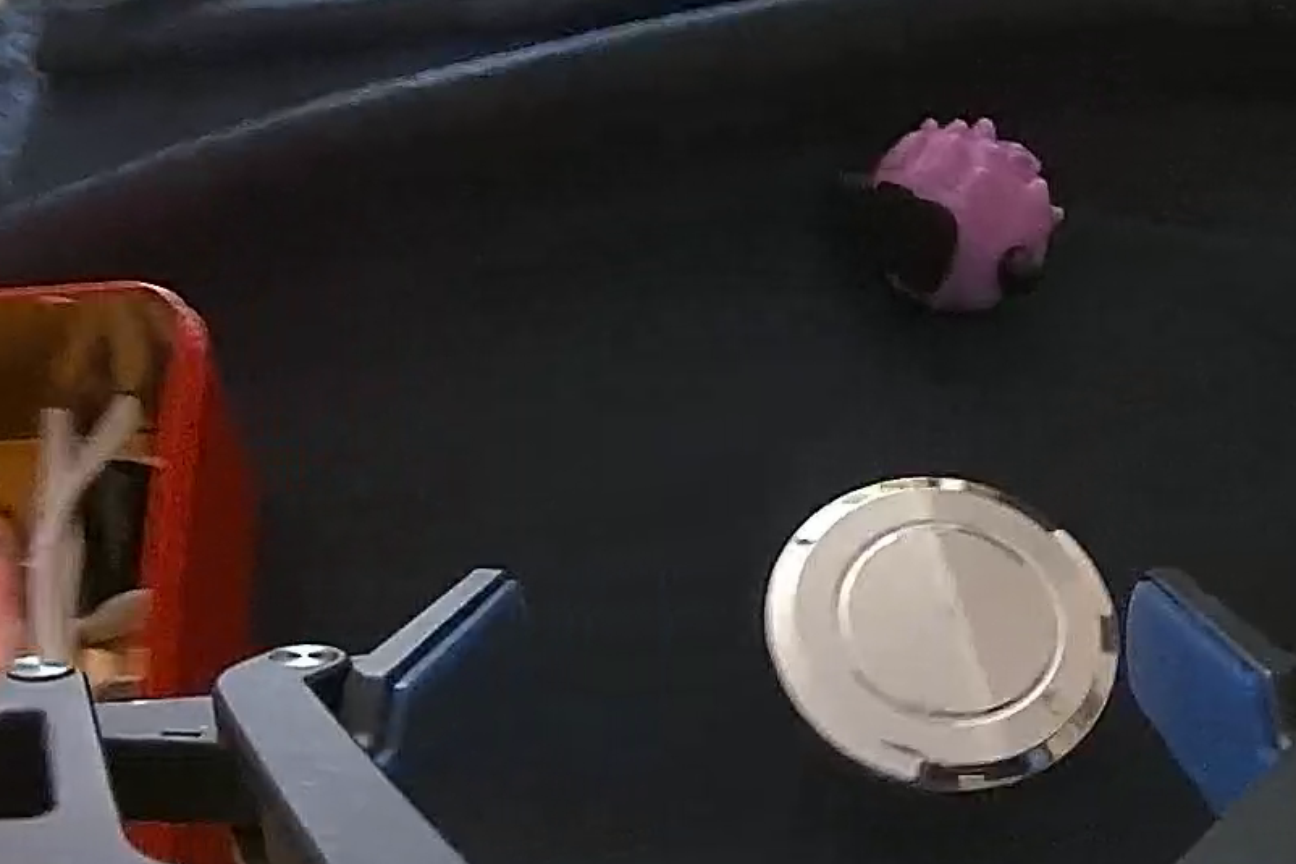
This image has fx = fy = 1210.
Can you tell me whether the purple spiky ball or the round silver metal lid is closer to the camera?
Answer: round silver metal lid
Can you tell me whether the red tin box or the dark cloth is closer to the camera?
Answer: red tin box
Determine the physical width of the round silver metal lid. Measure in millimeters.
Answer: 77
